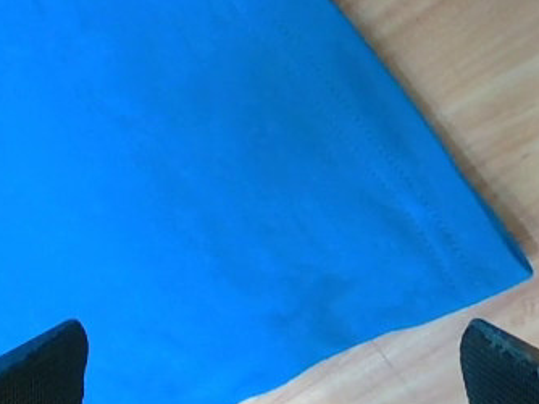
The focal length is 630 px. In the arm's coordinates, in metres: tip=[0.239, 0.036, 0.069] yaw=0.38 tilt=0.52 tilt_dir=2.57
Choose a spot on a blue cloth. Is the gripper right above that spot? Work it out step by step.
Blue cloth: at (70, 94)
Spot straight below the gripper: (332, 247)
Gap right in the image ≈ -0.086 m
Gap up in the image ≈ 0.044 m
Image right, in the arm's axes = (cos(yaw), sin(yaw)) = (cos(0.38), sin(0.38)) = (0.929, 0.371)
Image up, in the arm's axes = (-sin(yaw), cos(yaw)) = (-0.371, 0.929)
Move = gap right × image right + gap up × image up = -0.086 × (0.929, 0.371) + 0.044 × (-0.371, 0.929) = (-0.096, 0.009) m
Target = tip + move = (0.239, 0.036) + (-0.096, 0.009) = (0.143, 0.045) m
Distance to move = √((-0.096)² + 0.009²) = 0.096 m
Lined up (within 0.02 m)? 0.096 ≥ 0.02, so no
